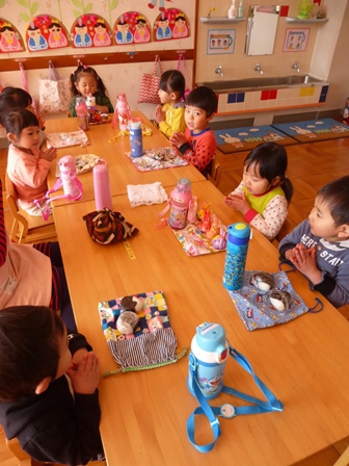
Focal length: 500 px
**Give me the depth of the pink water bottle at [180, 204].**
172 centimeters

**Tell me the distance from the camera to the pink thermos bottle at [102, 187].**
180 centimeters

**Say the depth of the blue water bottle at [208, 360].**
116 centimeters

